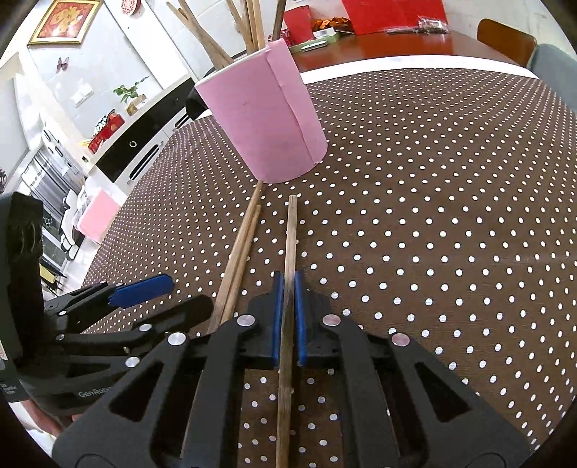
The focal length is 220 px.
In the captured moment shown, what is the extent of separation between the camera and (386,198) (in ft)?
0.448

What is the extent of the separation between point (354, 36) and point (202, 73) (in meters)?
1.030

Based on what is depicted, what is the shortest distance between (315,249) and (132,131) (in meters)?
1.240

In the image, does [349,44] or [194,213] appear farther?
[349,44]

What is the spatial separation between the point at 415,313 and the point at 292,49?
0.937 meters

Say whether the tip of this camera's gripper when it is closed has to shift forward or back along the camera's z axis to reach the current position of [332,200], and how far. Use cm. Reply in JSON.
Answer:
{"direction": "forward", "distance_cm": 2.5}

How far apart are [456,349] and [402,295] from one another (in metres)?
0.042

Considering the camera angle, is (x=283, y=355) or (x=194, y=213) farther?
(x=194, y=213)

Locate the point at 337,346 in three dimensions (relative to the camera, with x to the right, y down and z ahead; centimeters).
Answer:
(1.6, 4.3, 6.7)

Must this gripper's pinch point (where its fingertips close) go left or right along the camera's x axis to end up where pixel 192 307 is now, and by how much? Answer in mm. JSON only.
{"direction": "left", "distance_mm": 59}

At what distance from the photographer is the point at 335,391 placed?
3.24 inches

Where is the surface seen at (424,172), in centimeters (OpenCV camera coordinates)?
(9.6, -3.5, 13.4)

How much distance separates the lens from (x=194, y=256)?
180 mm

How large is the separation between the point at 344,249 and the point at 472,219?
0.084 m

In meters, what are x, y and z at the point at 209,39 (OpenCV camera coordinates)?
(-0.075, -0.171, 0.145)

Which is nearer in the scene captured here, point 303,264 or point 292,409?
point 292,409

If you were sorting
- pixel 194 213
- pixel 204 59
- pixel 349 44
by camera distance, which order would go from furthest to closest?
1. pixel 204 59
2. pixel 349 44
3. pixel 194 213

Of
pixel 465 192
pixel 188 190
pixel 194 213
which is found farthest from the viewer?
pixel 188 190

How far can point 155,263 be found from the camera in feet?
0.662

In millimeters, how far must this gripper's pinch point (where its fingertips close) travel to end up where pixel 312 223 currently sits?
44

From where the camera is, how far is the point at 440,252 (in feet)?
0.332

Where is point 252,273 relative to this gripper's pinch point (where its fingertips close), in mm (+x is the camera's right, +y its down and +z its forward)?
(-26, -2, 15)

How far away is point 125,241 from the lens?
0.273 meters

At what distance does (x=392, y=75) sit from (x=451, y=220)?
261mm

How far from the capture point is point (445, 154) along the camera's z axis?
135mm

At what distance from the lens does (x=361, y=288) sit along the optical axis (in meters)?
0.110

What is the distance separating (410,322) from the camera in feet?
0.290
